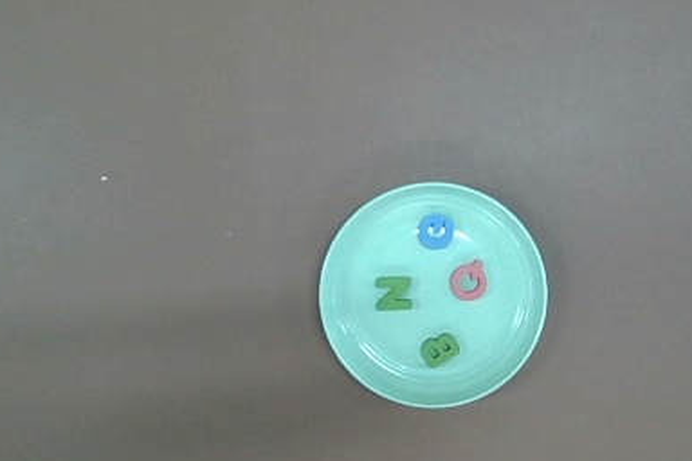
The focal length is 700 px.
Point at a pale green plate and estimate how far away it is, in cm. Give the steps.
Pixel: (435, 292)
Opposite edges: (319, 296), (546, 296)
Apparent span = 546 - 319 = 227 px
True span: about 19.9 cm
Depth = focal length * true span / apparent span = 700 * 19.9 / 227 = 61.4 cm
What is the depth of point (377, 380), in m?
0.621
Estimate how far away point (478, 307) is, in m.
0.628
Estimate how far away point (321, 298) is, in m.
0.603
